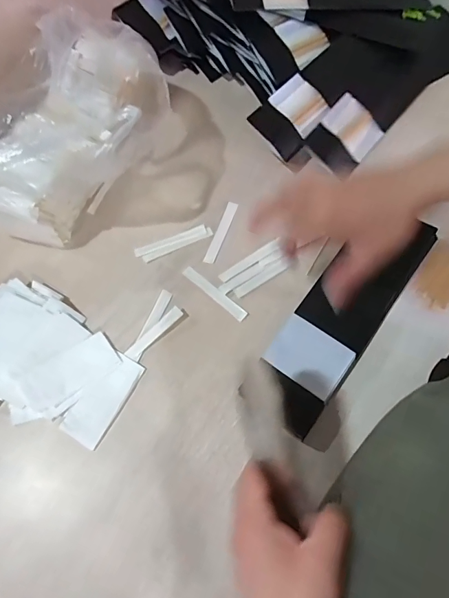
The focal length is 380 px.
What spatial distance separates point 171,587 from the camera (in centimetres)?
33.0

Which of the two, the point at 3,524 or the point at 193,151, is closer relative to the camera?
the point at 3,524

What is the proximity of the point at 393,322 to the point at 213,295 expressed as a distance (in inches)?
7.70

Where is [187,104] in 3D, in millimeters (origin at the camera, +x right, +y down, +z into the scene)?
(-54, -277, 552)

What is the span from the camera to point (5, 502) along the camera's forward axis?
1.177 ft

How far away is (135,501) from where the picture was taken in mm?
363

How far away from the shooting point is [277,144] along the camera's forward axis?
491 mm

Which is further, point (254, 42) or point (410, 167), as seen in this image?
point (254, 42)

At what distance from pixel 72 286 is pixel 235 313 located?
19.8cm

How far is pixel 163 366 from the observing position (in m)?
0.411

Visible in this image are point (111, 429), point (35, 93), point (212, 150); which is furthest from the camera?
point (212, 150)

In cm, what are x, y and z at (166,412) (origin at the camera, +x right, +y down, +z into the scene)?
(-6.2, 11.8, 39.4)

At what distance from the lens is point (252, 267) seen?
45.7 centimetres

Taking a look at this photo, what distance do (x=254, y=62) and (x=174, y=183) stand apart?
0.670 feet

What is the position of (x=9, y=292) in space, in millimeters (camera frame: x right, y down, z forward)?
(-243, -7, 418)

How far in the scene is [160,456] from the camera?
37.8 centimetres

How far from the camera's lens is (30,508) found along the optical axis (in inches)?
14.07

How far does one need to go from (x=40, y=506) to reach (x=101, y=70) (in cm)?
49.9

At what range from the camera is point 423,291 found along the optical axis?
17.55 inches

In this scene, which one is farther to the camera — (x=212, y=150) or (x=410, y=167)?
(x=212, y=150)

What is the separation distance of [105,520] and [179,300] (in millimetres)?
236

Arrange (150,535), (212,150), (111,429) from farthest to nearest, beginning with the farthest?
(212,150) → (111,429) → (150,535)

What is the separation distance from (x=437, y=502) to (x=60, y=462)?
329 mm
